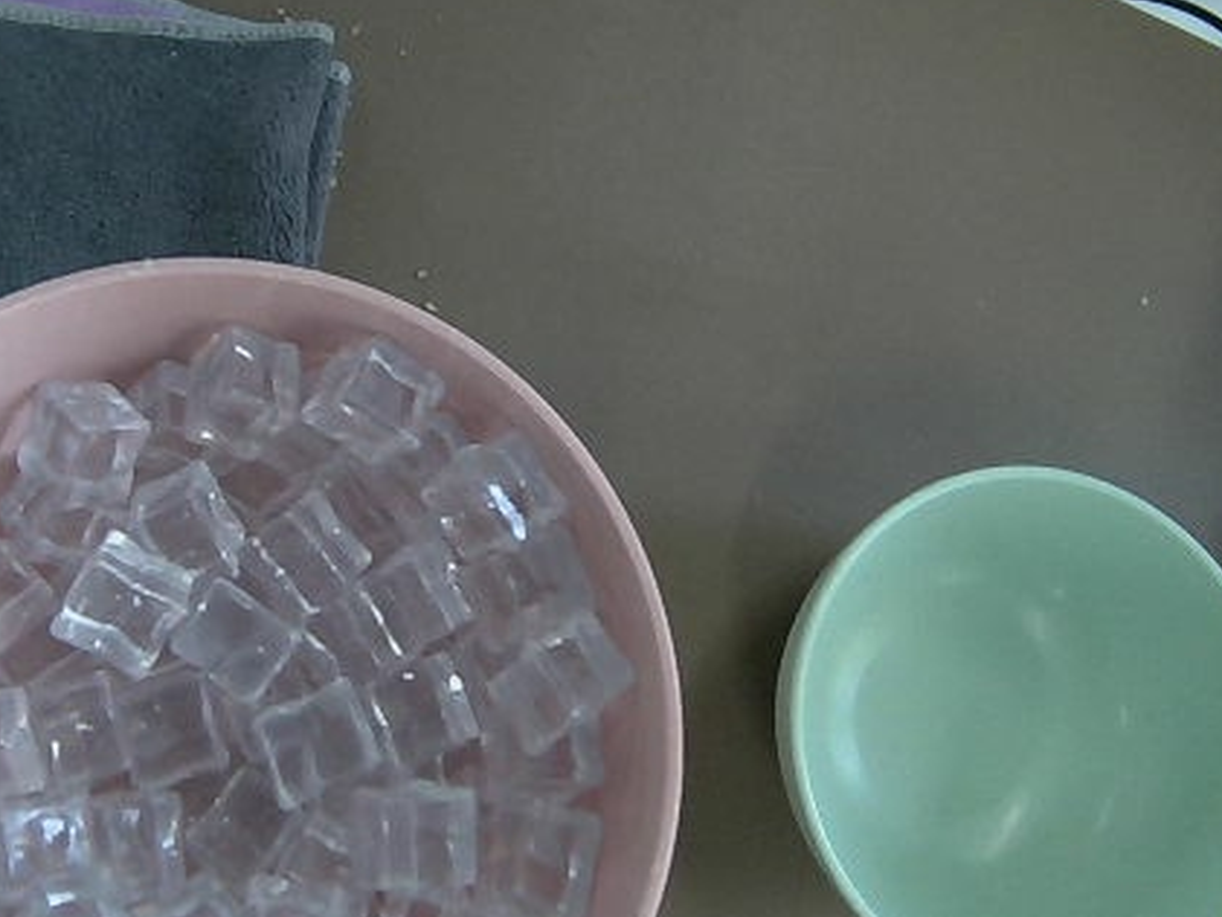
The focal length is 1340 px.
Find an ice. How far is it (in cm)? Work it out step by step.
Location: (378, 396)
Edges: (324, 366), (421, 429)
Size in pixels = √((421 - 324)² + (429 - 366)²) = 116 px
True size ≈ 2.7 cm
Depth = focal length · true size / size in pixels = 1340 · 2.7 / 116 = 31.2 cm
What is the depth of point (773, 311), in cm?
41.0
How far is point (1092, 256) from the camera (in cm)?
42.7
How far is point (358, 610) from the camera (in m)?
0.32
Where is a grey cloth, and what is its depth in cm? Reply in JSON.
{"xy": [47, 137], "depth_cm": 37.9}
